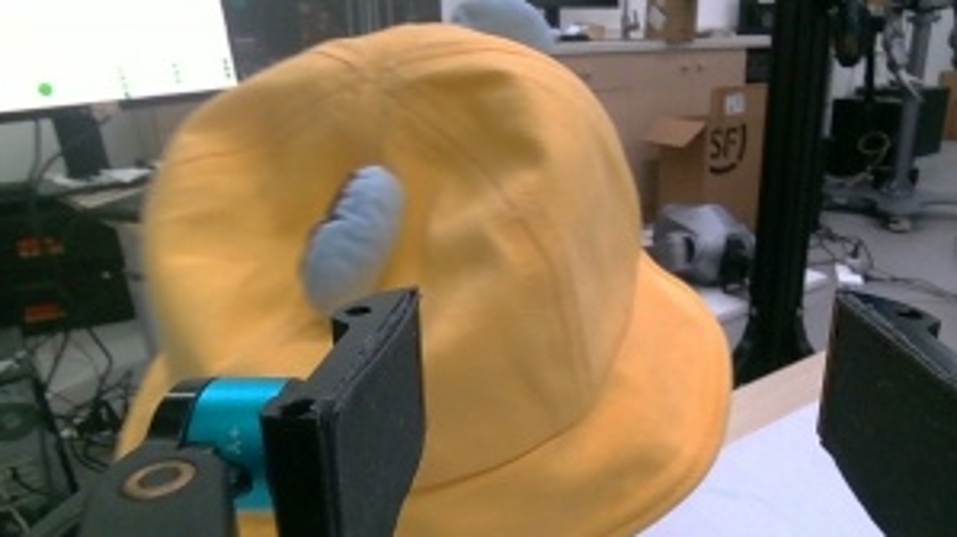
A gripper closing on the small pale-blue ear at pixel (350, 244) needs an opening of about 1.8 cm.
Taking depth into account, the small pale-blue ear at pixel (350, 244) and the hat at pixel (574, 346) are 6.2 cm apart.
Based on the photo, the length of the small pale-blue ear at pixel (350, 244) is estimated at 3.9 cm.
